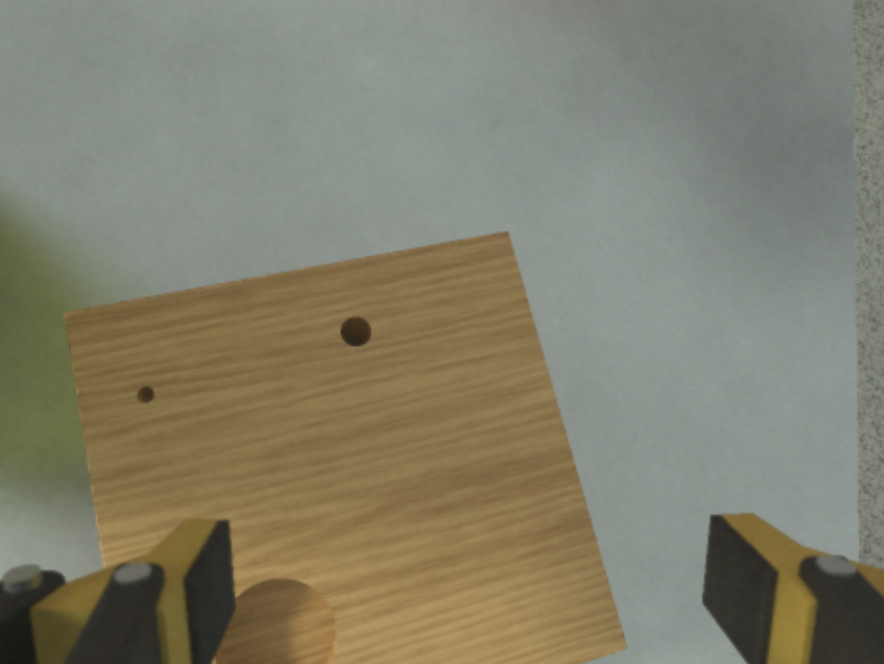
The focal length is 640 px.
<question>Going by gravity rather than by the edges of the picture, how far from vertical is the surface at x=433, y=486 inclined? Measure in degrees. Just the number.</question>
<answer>90</answer>
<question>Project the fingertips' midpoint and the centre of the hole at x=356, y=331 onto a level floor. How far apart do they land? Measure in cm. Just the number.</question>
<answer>6</answer>
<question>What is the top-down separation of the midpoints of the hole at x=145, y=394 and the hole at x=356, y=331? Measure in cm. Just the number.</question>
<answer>6</answer>
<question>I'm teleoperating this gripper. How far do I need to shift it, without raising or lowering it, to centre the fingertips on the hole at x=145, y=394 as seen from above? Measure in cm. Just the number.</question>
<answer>8</answer>
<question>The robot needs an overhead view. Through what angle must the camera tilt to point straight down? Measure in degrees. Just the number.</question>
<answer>18</answer>
